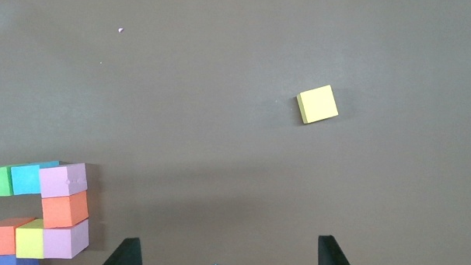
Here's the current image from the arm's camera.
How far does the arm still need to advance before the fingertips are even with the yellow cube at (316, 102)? Approximately 403 mm.
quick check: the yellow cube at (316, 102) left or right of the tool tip Pretty sure it's right.
